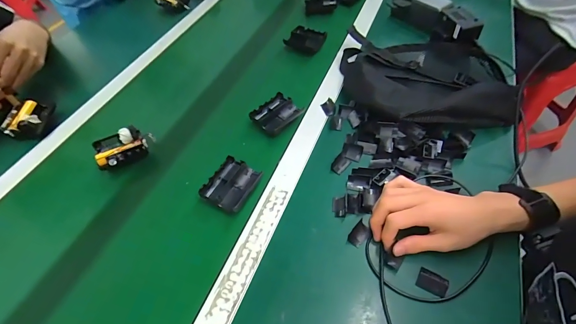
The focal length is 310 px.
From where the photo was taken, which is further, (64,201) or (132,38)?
(132,38)

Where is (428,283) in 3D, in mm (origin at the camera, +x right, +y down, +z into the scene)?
(166, 144, 369)

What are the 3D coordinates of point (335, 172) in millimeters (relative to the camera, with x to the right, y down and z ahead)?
(73, 16, 477)

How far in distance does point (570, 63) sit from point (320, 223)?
1.116 meters

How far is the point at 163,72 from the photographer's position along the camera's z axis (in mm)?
1101

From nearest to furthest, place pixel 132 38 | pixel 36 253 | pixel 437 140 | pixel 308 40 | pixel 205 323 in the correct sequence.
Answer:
pixel 205 323 < pixel 437 140 < pixel 308 40 < pixel 36 253 < pixel 132 38

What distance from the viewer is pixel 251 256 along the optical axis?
409 mm

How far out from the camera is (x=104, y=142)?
0.539 metres

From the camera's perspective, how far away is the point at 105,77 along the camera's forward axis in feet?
3.859

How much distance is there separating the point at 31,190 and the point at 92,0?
579mm

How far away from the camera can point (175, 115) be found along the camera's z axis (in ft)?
3.965

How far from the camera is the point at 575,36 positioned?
0.914 m

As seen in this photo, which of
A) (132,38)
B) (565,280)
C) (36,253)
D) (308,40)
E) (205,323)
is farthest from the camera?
(132,38)

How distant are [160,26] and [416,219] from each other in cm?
100.5

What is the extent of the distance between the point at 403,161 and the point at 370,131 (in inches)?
2.79

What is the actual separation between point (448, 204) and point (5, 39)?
0.800 m

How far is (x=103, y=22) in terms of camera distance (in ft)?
3.298

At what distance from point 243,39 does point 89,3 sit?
1.733 ft

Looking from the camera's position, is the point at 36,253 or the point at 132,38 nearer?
the point at 36,253

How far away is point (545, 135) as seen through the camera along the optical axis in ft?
4.138

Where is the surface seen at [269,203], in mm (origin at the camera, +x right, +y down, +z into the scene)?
(-27, 60, 455)

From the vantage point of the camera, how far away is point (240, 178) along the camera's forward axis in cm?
47.8

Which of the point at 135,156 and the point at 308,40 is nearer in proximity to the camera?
the point at 135,156
